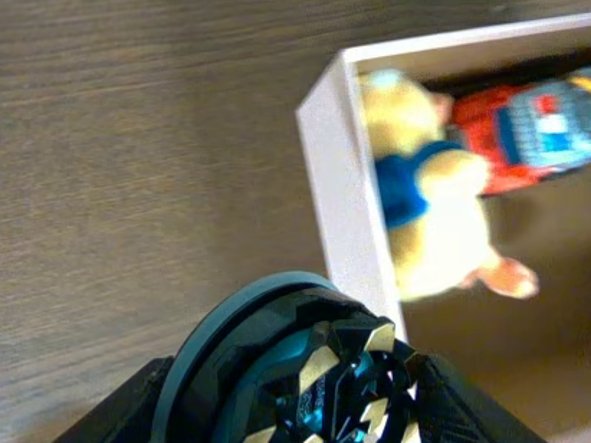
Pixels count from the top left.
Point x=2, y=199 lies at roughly twenty-six centimetres from the camera.
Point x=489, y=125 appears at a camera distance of twenty-five centimetres.
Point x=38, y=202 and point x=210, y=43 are thirteen centimetres apart.
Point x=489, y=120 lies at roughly twenty-five centimetres from the camera.
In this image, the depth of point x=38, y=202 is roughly twenty-six centimetres.
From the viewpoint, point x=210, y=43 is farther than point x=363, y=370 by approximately nineteen centimetres.
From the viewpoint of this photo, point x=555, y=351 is thirty-one centimetres away.
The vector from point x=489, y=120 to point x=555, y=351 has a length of seventeen centimetres.
